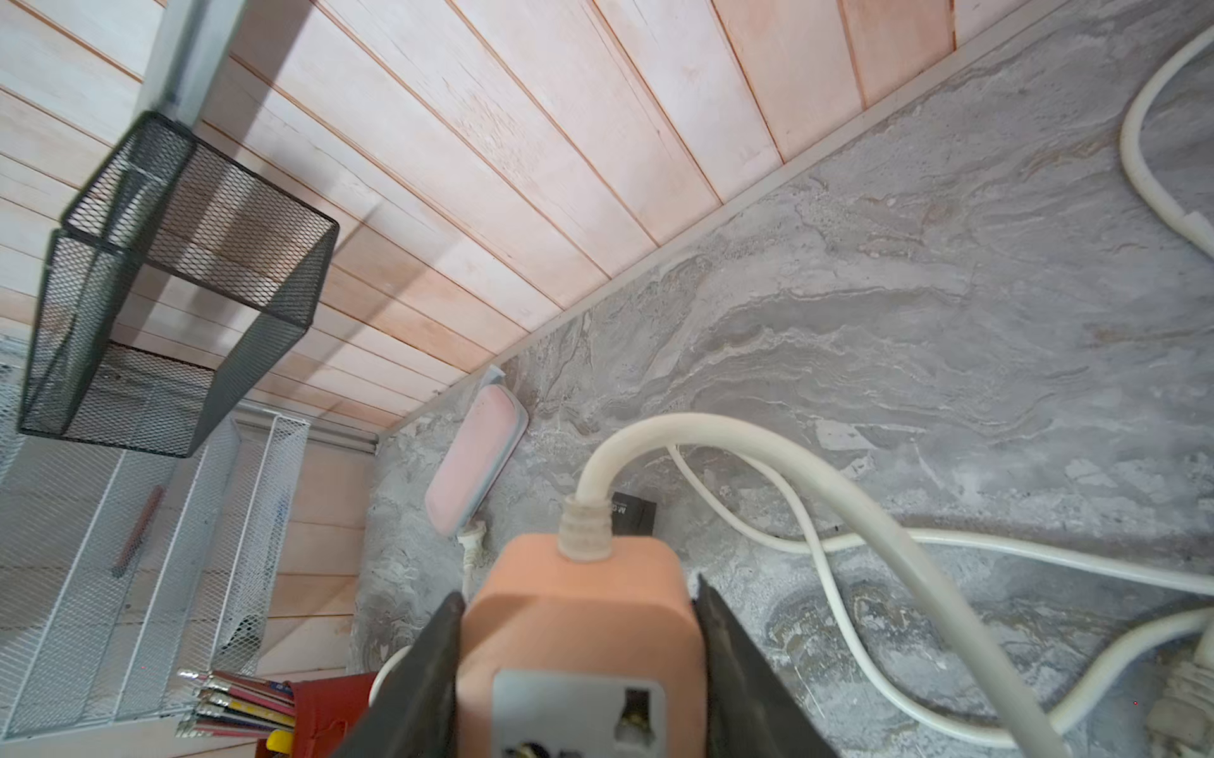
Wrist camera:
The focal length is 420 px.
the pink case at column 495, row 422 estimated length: 17.5 centimeters
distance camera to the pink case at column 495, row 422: 49.0 centimeters
